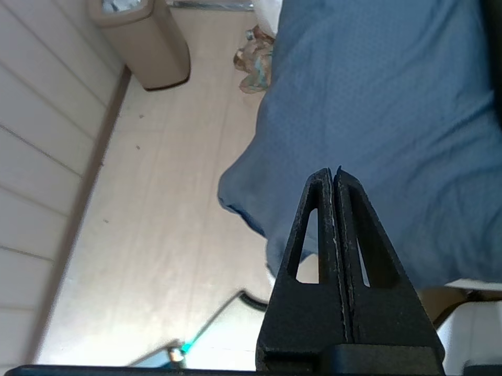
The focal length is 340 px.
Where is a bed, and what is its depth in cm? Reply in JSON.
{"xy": [385, 130], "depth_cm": 34.4}
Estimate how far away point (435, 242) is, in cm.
35.8
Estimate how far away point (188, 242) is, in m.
1.074
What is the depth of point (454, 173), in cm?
32.8
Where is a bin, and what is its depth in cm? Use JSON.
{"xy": [144, 42], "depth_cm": 113.2}
